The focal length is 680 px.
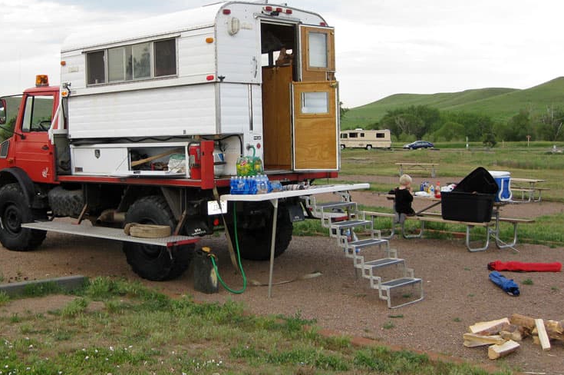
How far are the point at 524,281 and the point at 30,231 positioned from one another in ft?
25.0

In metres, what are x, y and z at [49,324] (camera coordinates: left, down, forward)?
(2.25, 1.32, 6.62)

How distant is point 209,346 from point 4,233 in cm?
681

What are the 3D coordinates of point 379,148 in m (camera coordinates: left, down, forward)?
(-10.04, -3.99, 70.52)

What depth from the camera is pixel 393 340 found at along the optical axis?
6.48 metres

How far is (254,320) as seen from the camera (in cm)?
699

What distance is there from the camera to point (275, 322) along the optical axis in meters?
6.93

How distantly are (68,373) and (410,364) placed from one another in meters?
2.69

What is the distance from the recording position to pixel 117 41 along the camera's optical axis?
32.1 ft

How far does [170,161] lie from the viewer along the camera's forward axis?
29.6 feet

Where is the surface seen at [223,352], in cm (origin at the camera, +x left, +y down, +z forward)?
(50, 142, 590)

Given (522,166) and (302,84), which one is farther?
(522,166)

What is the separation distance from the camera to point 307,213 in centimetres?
954

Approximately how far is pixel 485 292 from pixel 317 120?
321 centimetres

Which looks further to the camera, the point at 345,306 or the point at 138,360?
the point at 345,306

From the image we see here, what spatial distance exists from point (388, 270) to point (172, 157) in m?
3.47

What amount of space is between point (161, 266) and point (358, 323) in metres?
3.13

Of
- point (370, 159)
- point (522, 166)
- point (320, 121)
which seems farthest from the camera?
point (370, 159)

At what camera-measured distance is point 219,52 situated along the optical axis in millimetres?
8727

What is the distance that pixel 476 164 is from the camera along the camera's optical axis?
35.2m

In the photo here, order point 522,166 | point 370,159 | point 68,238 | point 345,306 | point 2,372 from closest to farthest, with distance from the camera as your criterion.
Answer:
point 2,372 < point 345,306 < point 68,238 < point 522,166 < point 370,159

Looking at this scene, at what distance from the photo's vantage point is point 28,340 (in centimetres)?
589

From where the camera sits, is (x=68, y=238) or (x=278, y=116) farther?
(x=68, y=238)
